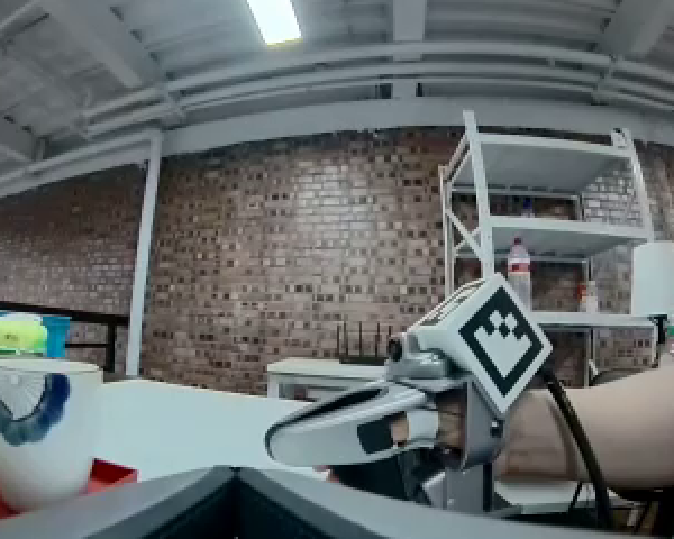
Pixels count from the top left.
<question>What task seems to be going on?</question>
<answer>Someone seems to be using a hand-held gripper device to handle items on a table.</answer>
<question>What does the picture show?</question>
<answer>A person's arm with a gripper-like device bearing a black-and-white marker reaches over a white table with a cup on a red tray, in a room with a brick wall and metal shelves.</answer>
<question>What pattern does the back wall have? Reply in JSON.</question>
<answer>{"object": "back wall", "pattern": "brick"}</answer>
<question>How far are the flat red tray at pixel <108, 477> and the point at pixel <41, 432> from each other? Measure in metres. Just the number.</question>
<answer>0.09</answer>
